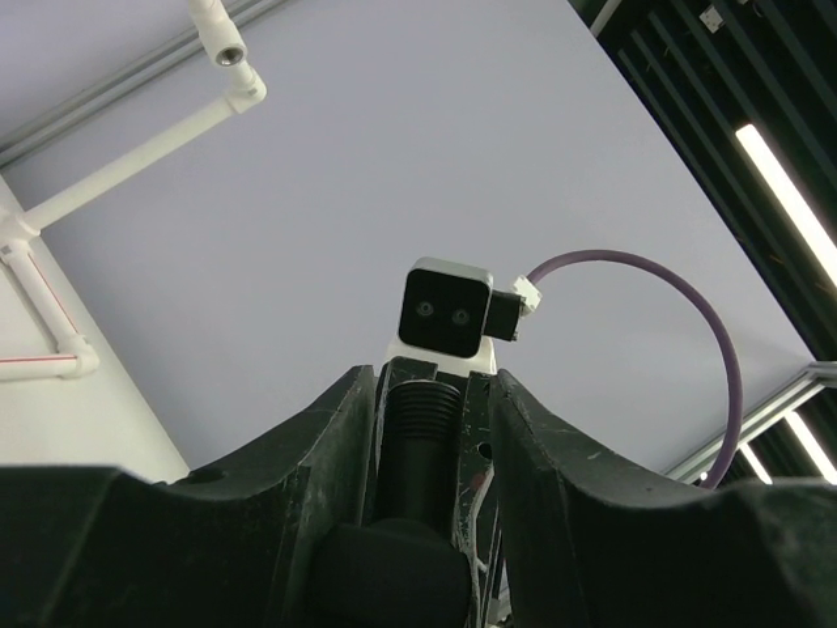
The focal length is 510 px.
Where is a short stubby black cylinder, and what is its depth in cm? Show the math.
Position in the image: (423, 411)
Edge pixels: (381, 453), (456, 461)
Size in the image = √((456 − 381)² + (461 − 453)²) = 75 px
Actual size ≈ 2.7 cm
Distance from the camera = focal length × actual size / size in the image = 510 × 2.7 / 75 = 18.4 cm
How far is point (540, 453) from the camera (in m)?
0.09
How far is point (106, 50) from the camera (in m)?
0.76
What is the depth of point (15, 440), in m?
0.49
